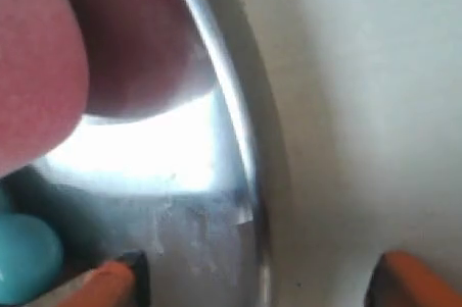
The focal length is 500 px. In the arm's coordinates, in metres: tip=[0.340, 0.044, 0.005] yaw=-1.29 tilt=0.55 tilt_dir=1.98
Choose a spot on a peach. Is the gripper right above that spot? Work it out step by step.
Peach: pixel (4, 62)
Spot straight below the gripper: (306, 244)
Error right in the image: about -0.060 m
Error up in the image: about 0.049 m
Image right, in the arm's axes = (cos(yaw), sin(yaw)) = (cos(-1.29), sin(-1.29)) = (0.277, -0.961)
Image up, in the arm's axes = (-sin(yaw), cos(yaw)) = (0.961, 0.277)
Move = error right * image right + error up * image up = -0.060 * (0.277, -0.961) + 0.049 * (0.961, 0.277) = (0.030, 0.071) m
Goal = tip + move = (0.340, 0.044) + (0.030, 0.071) = (0.370, 0.115) m
Length of the move = sqrt(0.030^2 + 0.071^2) = 0.077 m
Lined up (within 0.02 m)? 0.077 >= 0.02, so no
